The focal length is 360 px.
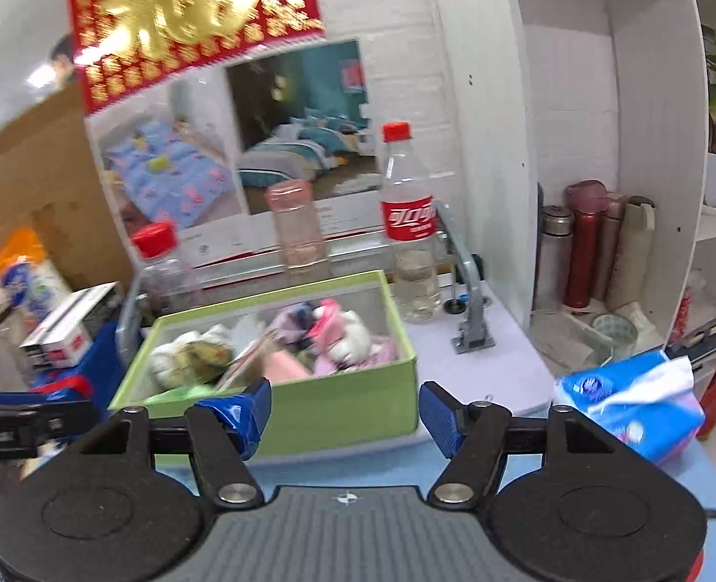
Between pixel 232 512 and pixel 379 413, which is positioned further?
pixel 379 413

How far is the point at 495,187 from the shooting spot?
41.7 centimetres

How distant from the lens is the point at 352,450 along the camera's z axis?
0.321m

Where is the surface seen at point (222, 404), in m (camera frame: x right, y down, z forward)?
(-0.038, 0.032, 0.096)

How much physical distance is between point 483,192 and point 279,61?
0.323 meters

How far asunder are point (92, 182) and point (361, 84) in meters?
0.434

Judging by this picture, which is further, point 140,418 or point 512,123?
point 512,123

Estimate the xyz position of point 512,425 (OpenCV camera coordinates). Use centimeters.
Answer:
(3.9, 3.4, 8.3)

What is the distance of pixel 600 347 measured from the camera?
459 millimetres

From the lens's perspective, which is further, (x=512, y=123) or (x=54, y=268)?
(x=54, y=268)

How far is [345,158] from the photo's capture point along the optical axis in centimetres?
49.3

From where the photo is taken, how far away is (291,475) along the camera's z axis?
1.026ft

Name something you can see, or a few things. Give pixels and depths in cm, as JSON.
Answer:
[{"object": "pink sponge", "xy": [285, 365], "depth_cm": 33.3}, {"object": "tissue pack", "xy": [633, 407], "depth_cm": 22.9}]

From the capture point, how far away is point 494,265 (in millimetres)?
477

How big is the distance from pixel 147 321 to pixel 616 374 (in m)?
0.539

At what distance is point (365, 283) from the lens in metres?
0.418

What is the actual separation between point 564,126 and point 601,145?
92 mm

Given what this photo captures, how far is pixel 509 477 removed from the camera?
242mm
